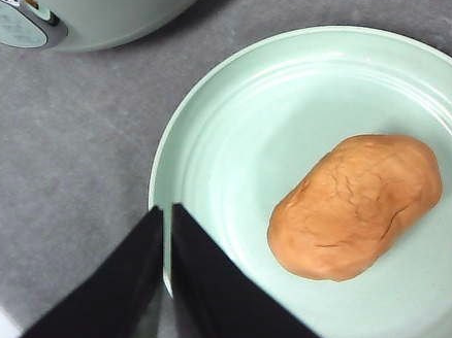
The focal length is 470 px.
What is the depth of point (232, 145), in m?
0.296
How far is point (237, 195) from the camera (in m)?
0.288
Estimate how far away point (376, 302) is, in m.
0.250
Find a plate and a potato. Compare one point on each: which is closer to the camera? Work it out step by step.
Plate: at (239, 131), depth ≈ 29.6 cm
Potato: at (355, 206), depth ≈ 21.4 cm
Comparison: 21.4 < 29.6
Closer to the camera: potato
